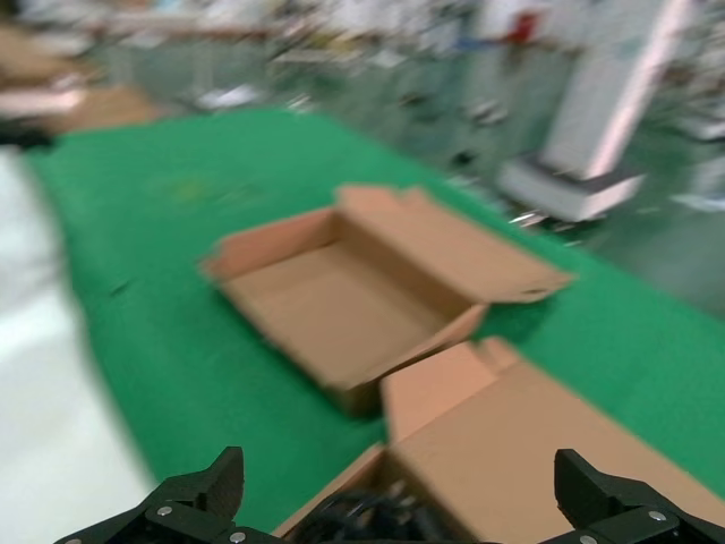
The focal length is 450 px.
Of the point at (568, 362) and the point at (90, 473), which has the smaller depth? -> The point at (90, 473)
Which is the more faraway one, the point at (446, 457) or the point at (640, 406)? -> The point at (640, 406)
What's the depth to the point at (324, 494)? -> 28.8 centimetres
